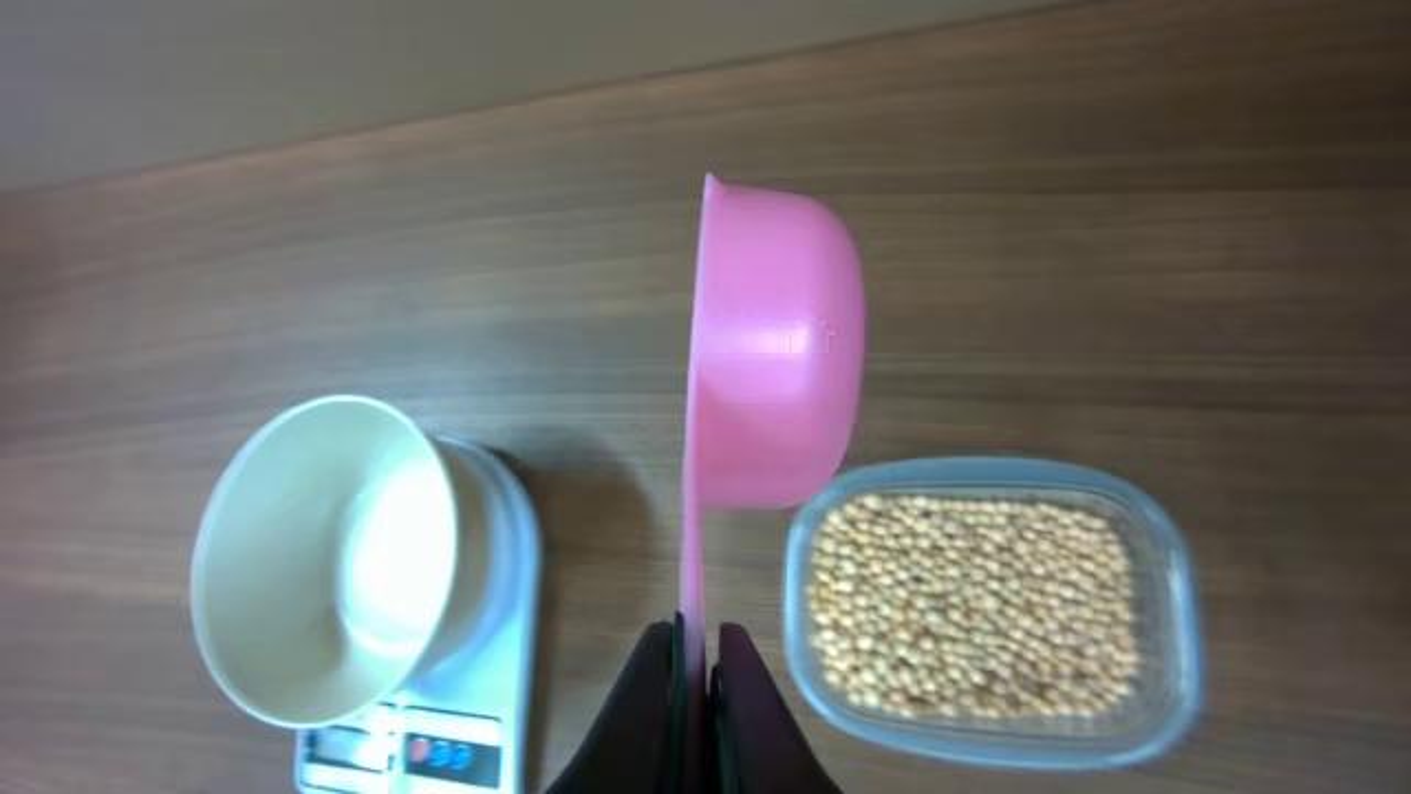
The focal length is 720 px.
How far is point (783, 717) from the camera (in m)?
0.07
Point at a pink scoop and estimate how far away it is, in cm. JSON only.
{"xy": [781, 316], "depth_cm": 12.8}
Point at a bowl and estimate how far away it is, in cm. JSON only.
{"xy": [1110, 739], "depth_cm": 28.0}
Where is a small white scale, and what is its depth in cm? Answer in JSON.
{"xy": [433, 742], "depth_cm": 41.0}
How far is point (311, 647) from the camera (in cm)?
40.7
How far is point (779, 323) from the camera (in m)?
0.13
